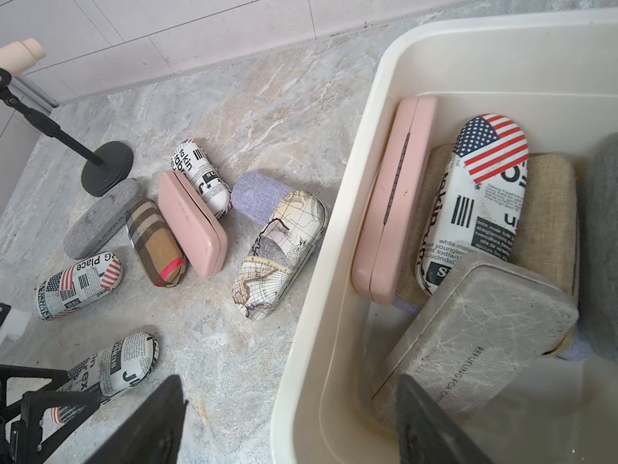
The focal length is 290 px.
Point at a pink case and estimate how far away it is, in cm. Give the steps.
Position in the image: (383, 240)
Edges: (369, 298), (419, 96)
Size in pixels = sqrt((419 - 369)**2 + (298 - 96)**2) = 208 px
True size ~ 16.2 cm
Depth = focal length * true size / size in pixels = 290 * 16.2 / 208 = 22.6 cm
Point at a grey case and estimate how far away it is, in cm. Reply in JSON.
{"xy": [496, 316], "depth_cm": 18.7}
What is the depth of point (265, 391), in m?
0.334
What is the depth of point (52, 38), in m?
0.600
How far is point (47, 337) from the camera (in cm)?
47.1
